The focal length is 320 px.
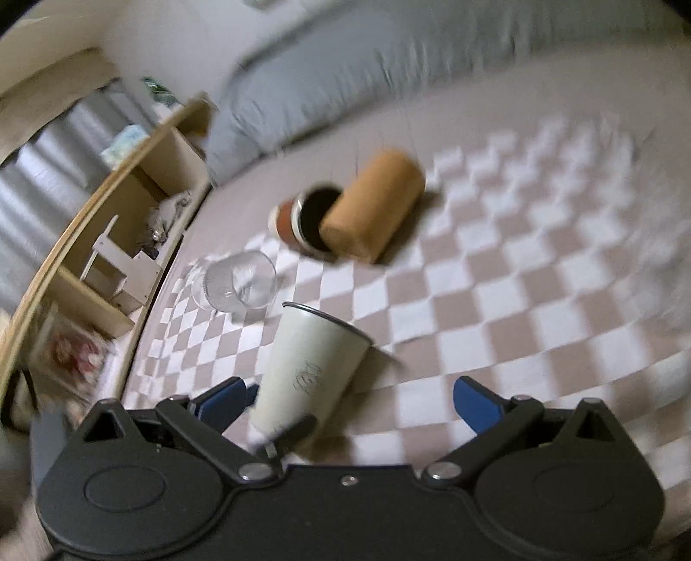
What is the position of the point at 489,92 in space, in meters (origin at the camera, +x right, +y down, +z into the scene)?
(0.319, -0.485, 0.588)

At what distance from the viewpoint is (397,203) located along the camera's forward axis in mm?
320

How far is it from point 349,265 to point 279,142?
70.9cm

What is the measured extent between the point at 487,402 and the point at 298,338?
6.00 inches

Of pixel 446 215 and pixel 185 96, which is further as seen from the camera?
pixel 185 96

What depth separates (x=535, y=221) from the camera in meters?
0.27

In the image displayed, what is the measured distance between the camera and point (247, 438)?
0.29 metres

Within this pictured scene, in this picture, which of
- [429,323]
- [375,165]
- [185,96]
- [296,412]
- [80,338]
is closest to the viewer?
[296,412]

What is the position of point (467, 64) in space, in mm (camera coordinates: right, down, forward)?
(317, -654, 678)

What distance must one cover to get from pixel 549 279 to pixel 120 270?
0.83 meters

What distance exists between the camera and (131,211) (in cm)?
93.5

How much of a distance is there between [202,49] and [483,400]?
1.49m

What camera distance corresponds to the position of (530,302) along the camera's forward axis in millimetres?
230

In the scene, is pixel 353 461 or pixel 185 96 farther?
pixel 185 96

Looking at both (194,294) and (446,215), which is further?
(194,294)

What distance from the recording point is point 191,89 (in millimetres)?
1050

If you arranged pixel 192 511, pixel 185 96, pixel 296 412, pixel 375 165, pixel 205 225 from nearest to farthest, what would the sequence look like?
1. pixel 192 511
2. pixel 296 412
3. pixel 375 165
4. pixel 205 225
5. pixel 185 96

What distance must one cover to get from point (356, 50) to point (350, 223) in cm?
77.5

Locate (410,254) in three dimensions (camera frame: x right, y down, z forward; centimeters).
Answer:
(5.8, -4.5, 32.3)

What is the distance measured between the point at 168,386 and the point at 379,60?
924 mm

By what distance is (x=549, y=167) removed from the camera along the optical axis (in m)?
0.29

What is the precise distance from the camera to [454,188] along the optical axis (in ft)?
1.14

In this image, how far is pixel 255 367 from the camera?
33.9 cm
